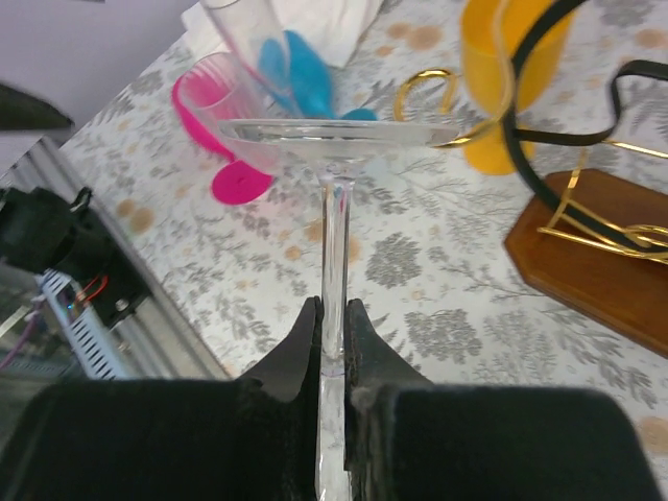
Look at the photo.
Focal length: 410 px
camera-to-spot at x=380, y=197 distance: 464 millimeters
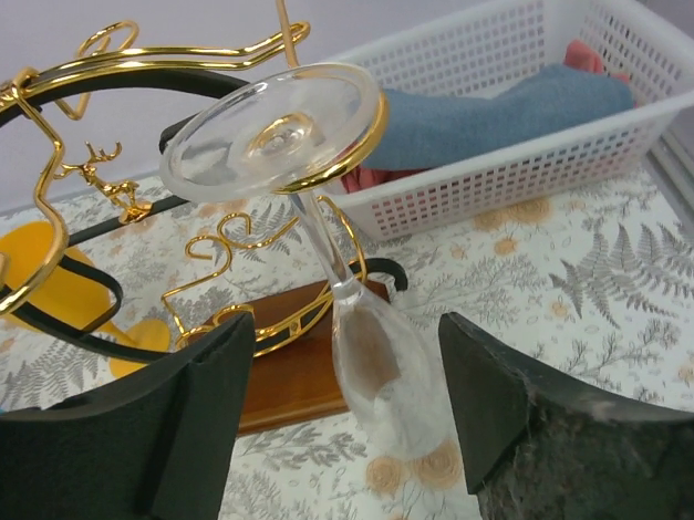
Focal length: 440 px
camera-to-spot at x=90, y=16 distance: 535 millimeters
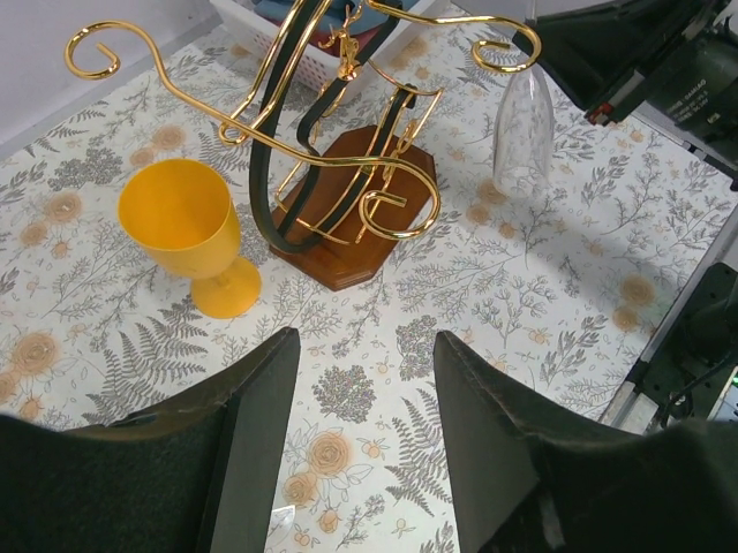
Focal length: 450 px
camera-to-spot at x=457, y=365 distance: 110 millimeters
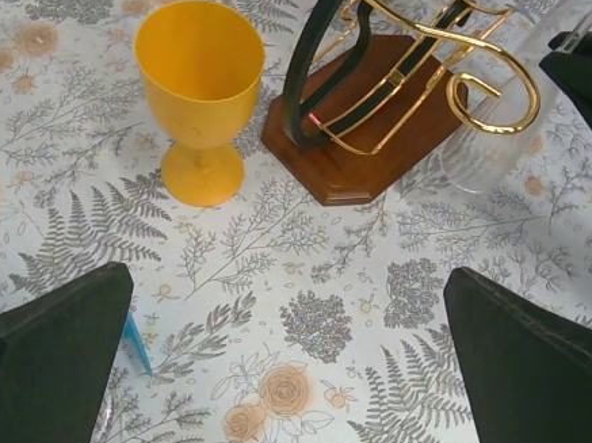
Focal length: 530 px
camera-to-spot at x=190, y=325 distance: 427 millimeters
